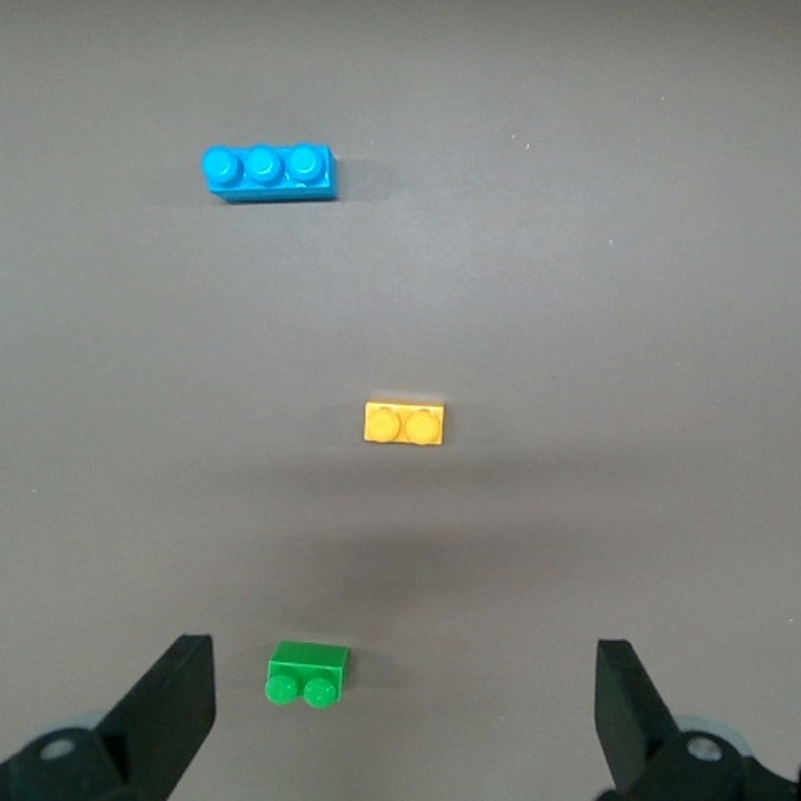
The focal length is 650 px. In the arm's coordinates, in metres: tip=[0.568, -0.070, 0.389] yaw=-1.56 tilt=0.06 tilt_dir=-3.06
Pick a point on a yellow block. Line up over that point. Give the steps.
Yellow block: pixel (416, 424)
Going straight down, the gripper lands at: (434, 419)
Offset right in the image ~ -0.015 m
Offset up in the image ~ -0.004 m
Image right, in the arm's axes = (cos(yaw), sin(yaw)) = (cos(-1.56), sin(-1.56)) = (0.011, -1.000)
Image up, in the arm's axes = (-sin(yaw), cos(yaw)) = (1.000, 0.011)
Move = offset right * image right + offset up * image up = -0.015 * (0.011, -1.000) + (-0.004) * (1.000, 0.011) = (-0.004, 0.015) m
New position = tip + move = (0.568, -0.070) + (-0.004, 0.015) = (0.564, -0.055) m
Length of the move = sqrt((-0.004)**2 + 0.015**2) = 0.016 m
Lined up to begin with (within 0.02 m)? 0.016 < 0.02, so yes
